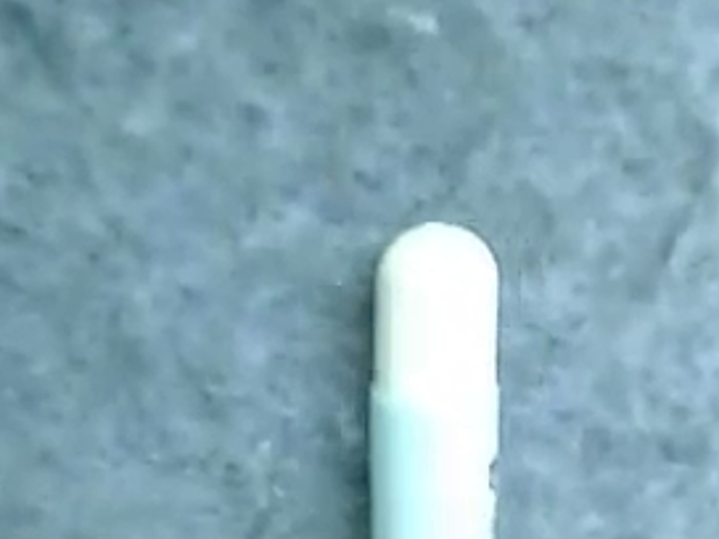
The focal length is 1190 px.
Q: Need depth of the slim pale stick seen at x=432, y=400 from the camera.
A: around 112 mm
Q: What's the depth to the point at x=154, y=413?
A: around 119 mm
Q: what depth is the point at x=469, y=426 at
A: around 113 mm
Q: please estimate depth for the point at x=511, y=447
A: around 116 mm
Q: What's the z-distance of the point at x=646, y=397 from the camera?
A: around 114 mm
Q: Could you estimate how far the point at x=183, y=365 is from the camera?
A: around 118 mm
